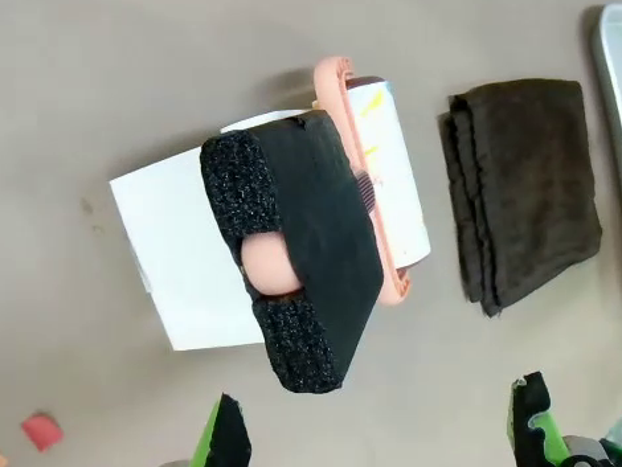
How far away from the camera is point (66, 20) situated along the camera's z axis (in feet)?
0.747

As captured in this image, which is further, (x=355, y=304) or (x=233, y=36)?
(x=233, y=36)

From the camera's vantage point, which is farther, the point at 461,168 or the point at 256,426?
the point at 461,168

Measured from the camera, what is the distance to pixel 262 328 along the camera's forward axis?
138 mm

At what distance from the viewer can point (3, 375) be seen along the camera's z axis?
22.6 cm

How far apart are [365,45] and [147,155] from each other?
158 mm

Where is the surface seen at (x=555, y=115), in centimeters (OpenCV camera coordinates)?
(20.8, -10.2, 36.7)

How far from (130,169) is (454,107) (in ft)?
0.742

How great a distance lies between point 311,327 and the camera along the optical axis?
13.5 cm

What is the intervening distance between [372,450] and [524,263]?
189mm

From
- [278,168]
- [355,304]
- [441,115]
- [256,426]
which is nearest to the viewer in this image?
[278,168]

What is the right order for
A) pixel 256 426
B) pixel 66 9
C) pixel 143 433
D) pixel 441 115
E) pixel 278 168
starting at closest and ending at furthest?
pixel 278 168 < pixel 66 9 < pixel 143 433 < pixel 256 426 < pixel 441 115

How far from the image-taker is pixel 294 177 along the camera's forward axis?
143mm

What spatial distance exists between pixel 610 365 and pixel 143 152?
50.7 centimetres

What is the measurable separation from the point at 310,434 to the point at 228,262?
0.497ft

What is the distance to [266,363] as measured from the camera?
0.952ft

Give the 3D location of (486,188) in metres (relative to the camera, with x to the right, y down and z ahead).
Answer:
(0.129, -0.034, 0.337)

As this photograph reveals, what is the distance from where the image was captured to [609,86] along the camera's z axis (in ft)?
1.270

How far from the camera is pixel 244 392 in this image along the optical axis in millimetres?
286

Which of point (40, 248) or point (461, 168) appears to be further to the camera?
point (461, 168)

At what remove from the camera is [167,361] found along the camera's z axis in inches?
10.45

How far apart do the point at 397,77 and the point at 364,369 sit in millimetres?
202

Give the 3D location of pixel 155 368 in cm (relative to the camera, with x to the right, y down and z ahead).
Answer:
(-9.1, 7.8, 26.3)
